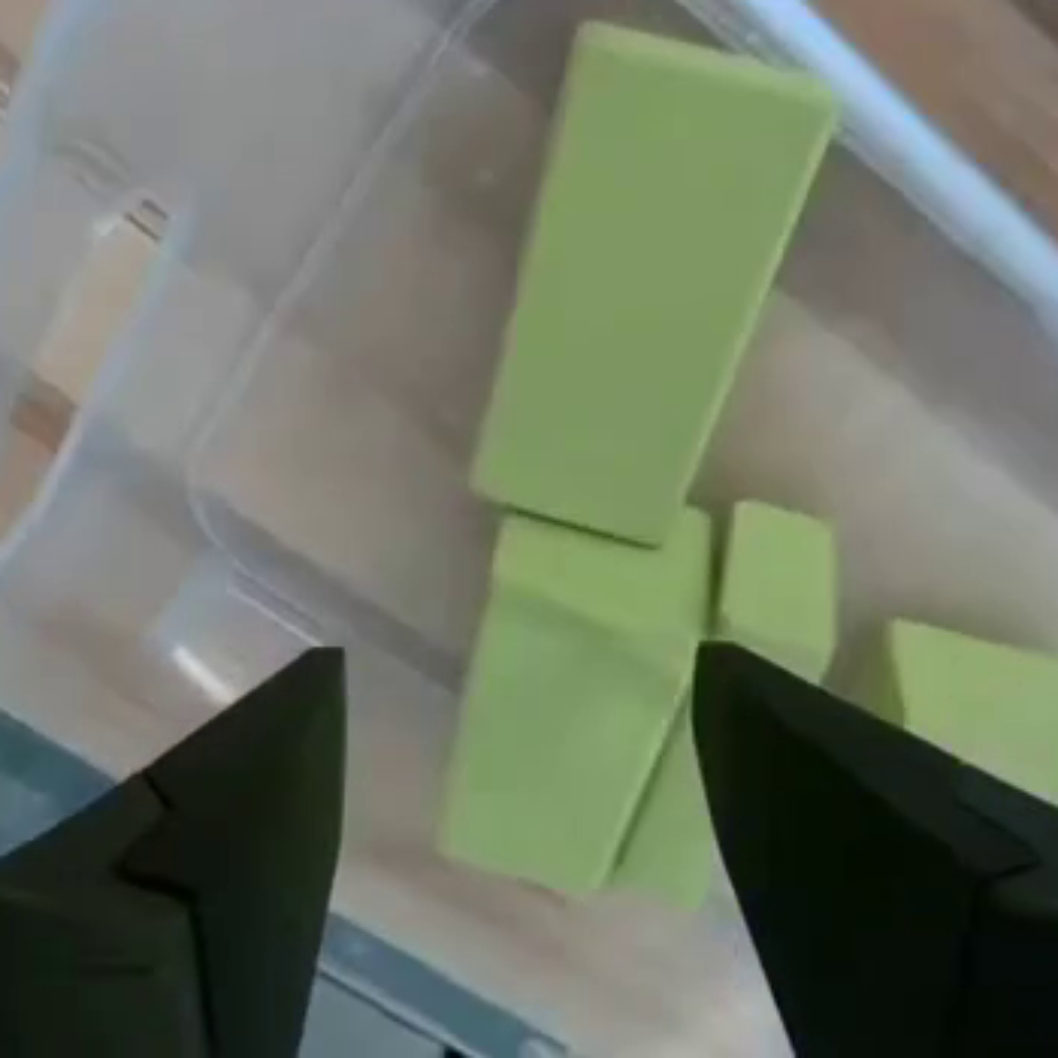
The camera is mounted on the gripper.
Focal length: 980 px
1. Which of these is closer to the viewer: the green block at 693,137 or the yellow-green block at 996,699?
The green block.
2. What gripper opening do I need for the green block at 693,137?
About 2.8 cm.
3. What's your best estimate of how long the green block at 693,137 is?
About 5.9 cm.
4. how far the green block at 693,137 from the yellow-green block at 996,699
About 9.3 cm.
